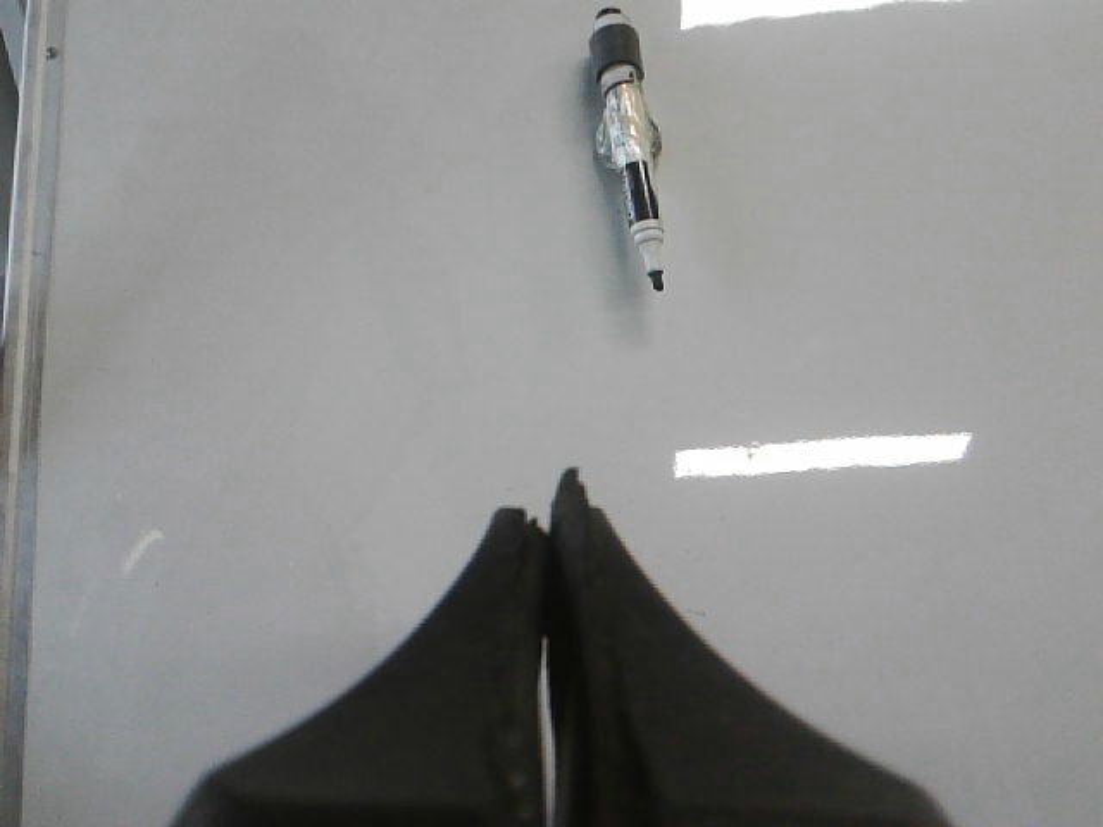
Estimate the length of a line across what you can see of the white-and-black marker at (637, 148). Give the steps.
Actual size ≈ 2.8 cm
Endpoints: (599, 151), (660, 147)
Apparent size = sqrt((660 - 599)^2 + (151 - 147)^2) = 61 px
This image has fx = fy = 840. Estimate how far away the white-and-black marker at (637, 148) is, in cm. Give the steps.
Depth = focal length * actual size / apparent size = 840 * 2.8 / 61 = 38.6 cm
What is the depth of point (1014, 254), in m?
0.38
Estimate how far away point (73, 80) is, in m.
0.43
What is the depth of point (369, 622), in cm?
36.7
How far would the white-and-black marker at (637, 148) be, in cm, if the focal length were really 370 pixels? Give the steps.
Depth = focal length * actual size / apparent size = 370 * 2.8 / 61 = 17.0 cm
